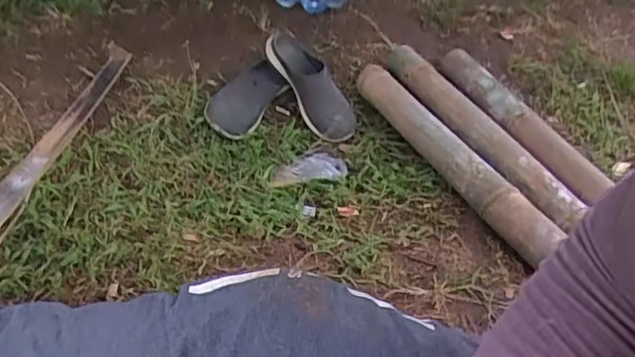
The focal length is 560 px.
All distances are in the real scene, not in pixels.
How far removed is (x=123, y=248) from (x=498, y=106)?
0.768m

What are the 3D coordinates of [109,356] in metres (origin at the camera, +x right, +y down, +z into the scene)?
(-0.173, 0.148, 0.464)

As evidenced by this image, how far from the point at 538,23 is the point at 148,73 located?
1.123m

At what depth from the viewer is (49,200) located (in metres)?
0.883

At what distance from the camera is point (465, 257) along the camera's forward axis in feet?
2.922

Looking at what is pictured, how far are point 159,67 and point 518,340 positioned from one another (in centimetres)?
100.6

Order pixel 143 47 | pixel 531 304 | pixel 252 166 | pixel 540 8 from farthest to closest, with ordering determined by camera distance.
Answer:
pixel 540 8 > pixel 143 47 > pixel 252 166 > pixel 531 304

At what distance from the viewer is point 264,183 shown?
1.015m

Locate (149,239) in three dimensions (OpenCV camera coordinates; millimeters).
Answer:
(-251, 91, 835)

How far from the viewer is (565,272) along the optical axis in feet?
1.134

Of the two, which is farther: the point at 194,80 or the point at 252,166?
the point at 194,80

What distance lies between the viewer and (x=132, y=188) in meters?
0.949

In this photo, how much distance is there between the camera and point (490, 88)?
1190mm

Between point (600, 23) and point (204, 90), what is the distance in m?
1.336

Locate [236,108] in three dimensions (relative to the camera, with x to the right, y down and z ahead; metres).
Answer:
(-0.155, -0.134, 1.064)

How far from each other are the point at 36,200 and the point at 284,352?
60.6cm

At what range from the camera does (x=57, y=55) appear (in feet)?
3.873

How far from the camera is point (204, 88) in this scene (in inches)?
45.97

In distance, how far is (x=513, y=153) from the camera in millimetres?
1026

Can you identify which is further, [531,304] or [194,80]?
[194,80]

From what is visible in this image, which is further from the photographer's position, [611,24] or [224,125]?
[611,24]

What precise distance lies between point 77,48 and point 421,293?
2.911ft

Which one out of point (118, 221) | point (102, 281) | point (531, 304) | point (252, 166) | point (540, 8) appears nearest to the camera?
point (531, 304)
